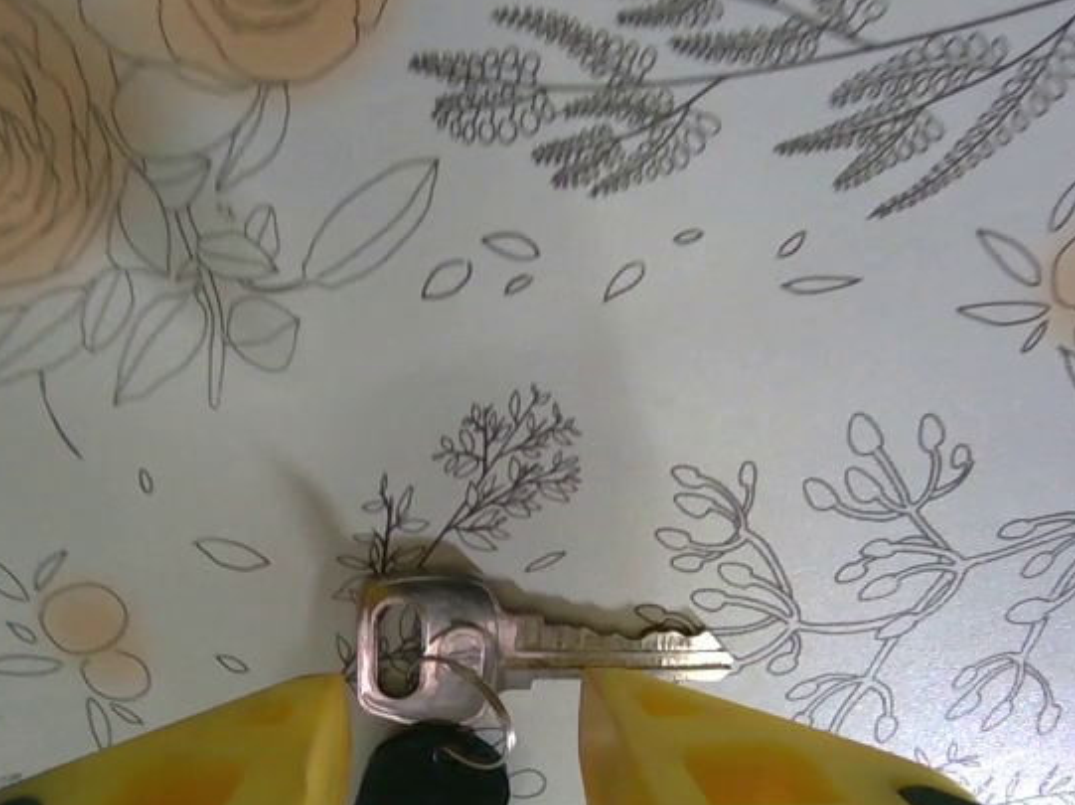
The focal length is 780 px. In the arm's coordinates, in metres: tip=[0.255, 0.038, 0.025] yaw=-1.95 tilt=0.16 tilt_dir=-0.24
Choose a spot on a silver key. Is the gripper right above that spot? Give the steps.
Silver key: pixel (551, 639)
Spot straight below the gripper: (467, 636)
Offset right in the image ≈ 0.012 m
Offset up in the image ≈ -0.001 m
Image right, in the arm's axes = (cos(yaw), sin(yaw)) = (cos(-1.95), sin(-1.95)) = (-0.370, -0.929)
Image up, in the arm's axes = (-sin(yaw), cos(yaw)) = (0.929, -0.370)
Move = offset right × image right + offset up × image up = 0.012 × (-0.370, -0.929) + (-0.001) × (0.929, -0.370) = (-0.005, -0.011) m
Goal = tip + move = (0.255, 0.038) + (-0.005, -0.011) = (0.250, 0.027) m
Distance to move = √((-0.005)² + (-0.011)²) = 0.012 m
Lined up (within 0.02 m)? 0.012 < 0.02, so yes
